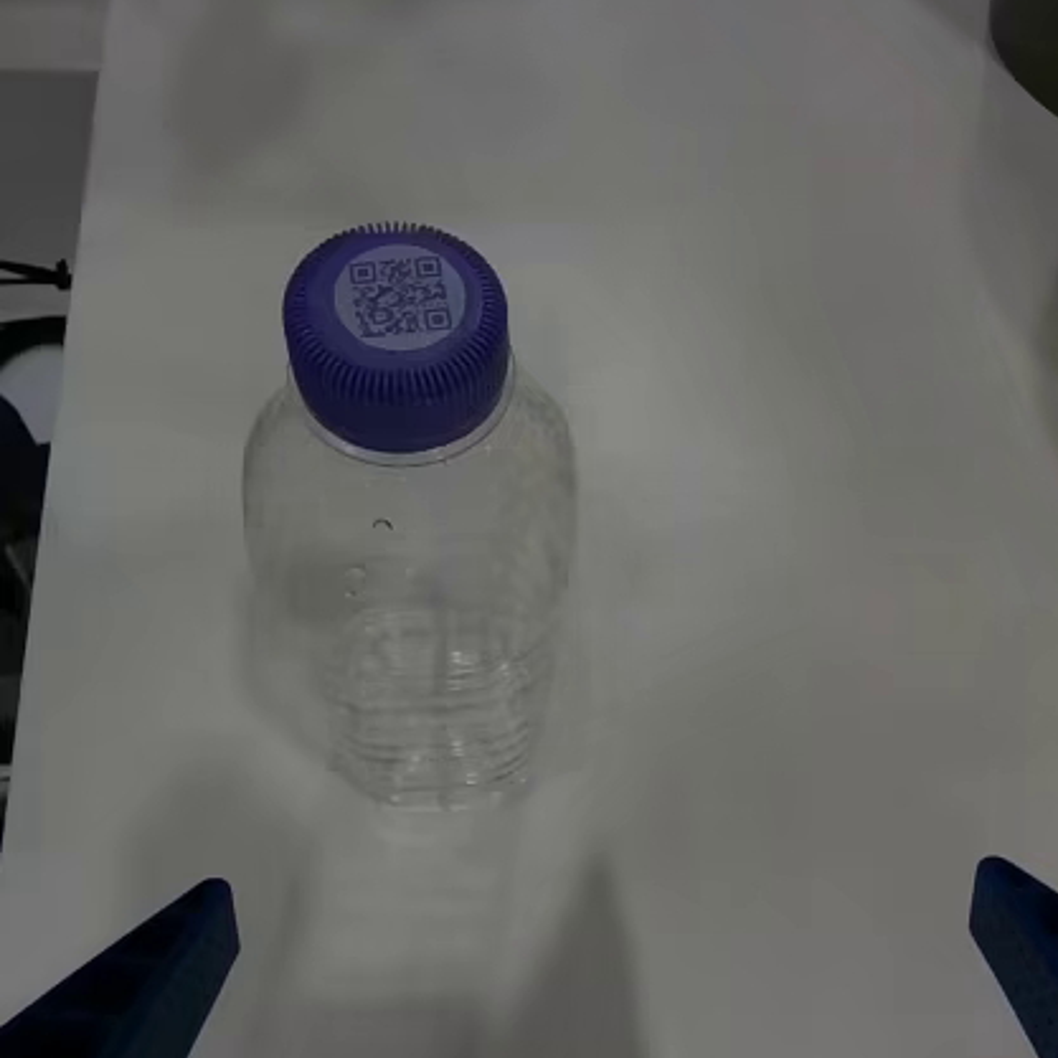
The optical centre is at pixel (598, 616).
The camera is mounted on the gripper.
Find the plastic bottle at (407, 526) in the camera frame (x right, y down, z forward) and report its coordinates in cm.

(-3.0, -1.4, 15.6)

